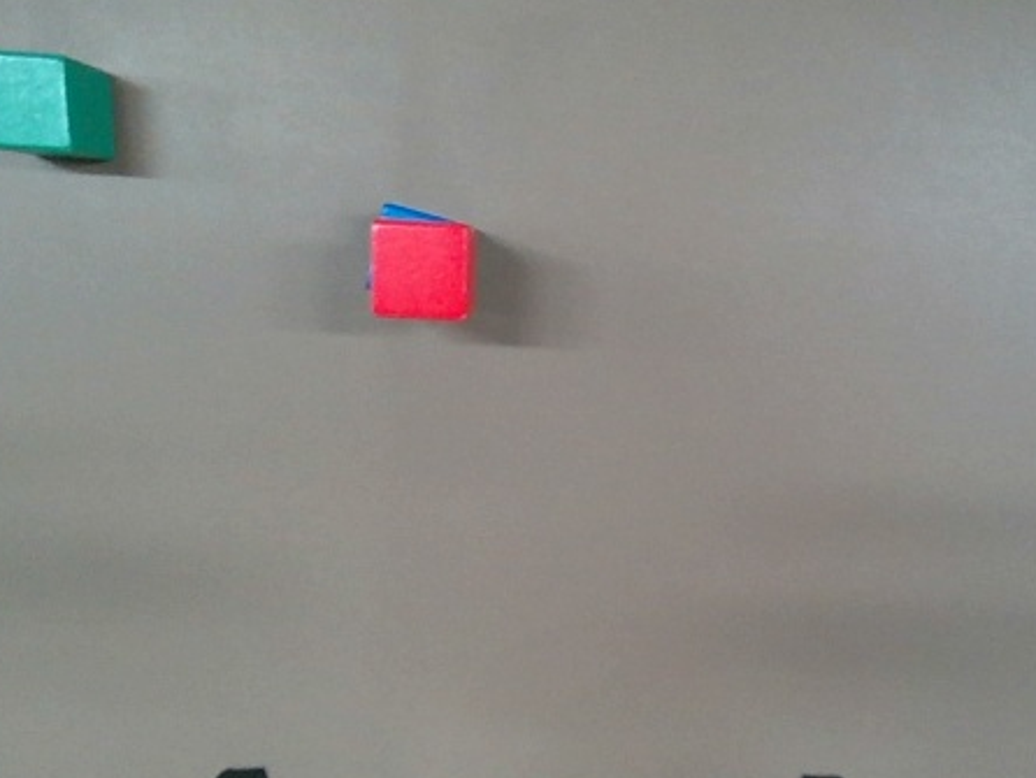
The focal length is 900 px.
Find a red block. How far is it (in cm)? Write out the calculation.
Pixel: (419, 258)
Endpoints: (371, 267), (471, 271)
Apparent span = √((471 - 371)² + (271 - 267)²) = 100 px
True span ≈ 5.4 cm
Distance from the camera = focal length · true span / apparent span = 900 · 5.4 / 100 = 48.6 cm
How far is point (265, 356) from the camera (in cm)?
56.5
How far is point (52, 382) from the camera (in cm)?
56.3
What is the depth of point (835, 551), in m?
0.61
